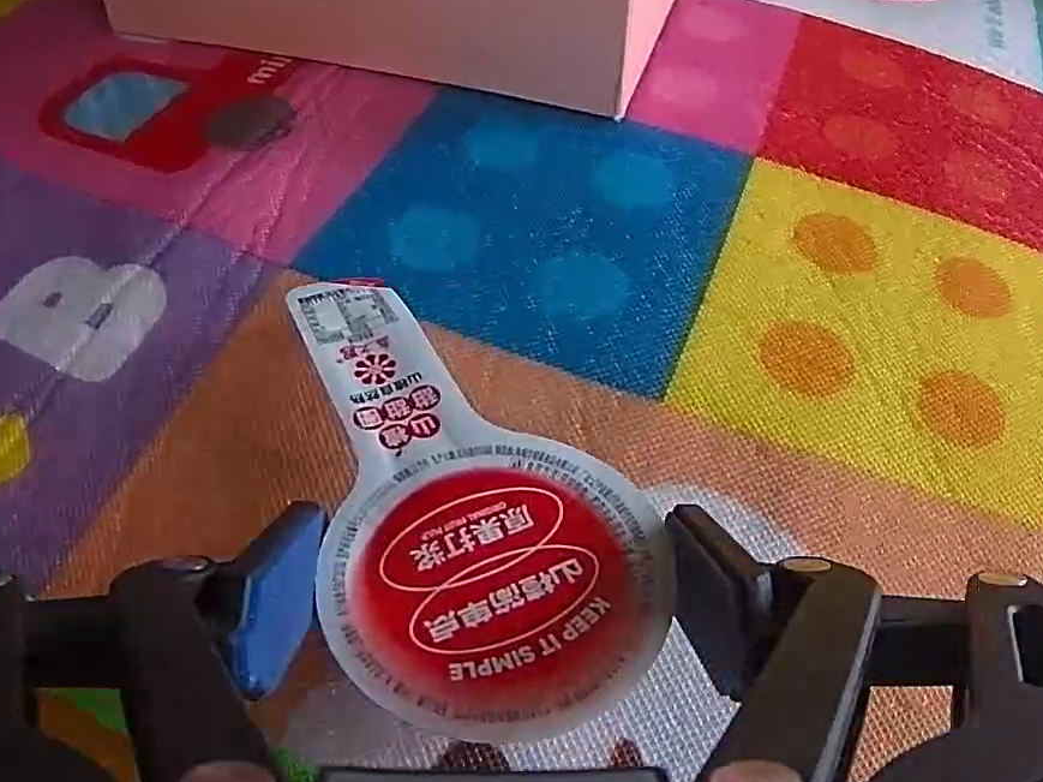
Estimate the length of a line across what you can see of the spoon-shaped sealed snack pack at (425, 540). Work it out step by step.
Actual size ≈ 4.2 cm
Opposite edges: (334, 658), (511, 431)
Size in pixels = sqrt((511 - 334)^2 + (658 - 431)^2) = 288 px
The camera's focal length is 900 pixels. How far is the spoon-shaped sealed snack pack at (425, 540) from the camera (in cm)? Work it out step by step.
Distance from the camera = focal length * actual size / size in pixels = 900 * 4.2 / 288 = 13.1 cm
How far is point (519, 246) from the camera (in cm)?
23.4
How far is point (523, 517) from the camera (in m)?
0.13
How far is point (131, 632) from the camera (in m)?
0.08
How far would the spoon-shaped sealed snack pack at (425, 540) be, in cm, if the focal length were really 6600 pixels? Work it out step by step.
Distance from the camera = focal length * actual size / size in pixels = 6600 * 4.2 / 288 = 96.2 cm
